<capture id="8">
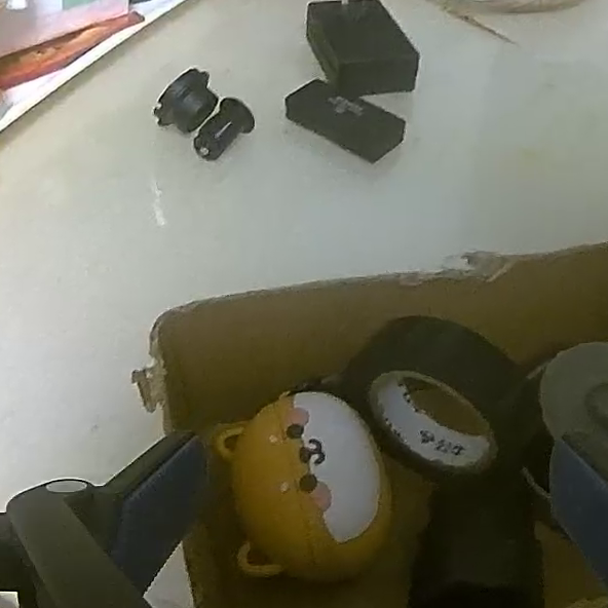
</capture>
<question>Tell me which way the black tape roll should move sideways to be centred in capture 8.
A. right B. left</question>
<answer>B.</answer>
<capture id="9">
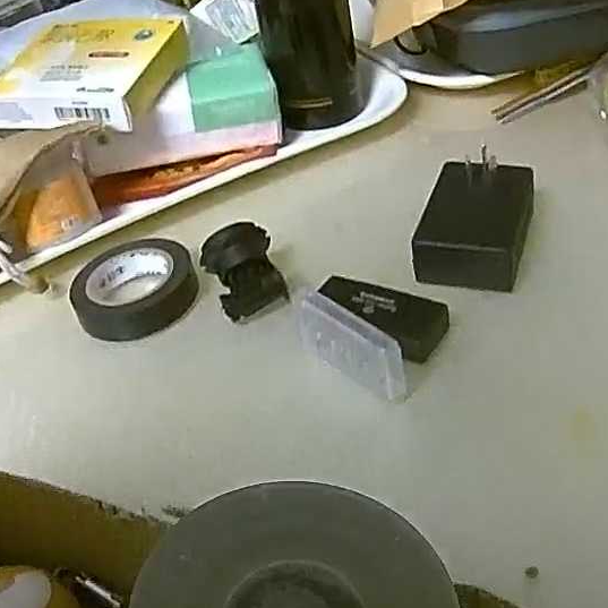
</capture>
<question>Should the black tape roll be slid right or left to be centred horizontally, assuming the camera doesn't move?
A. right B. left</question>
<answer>A.</answer>
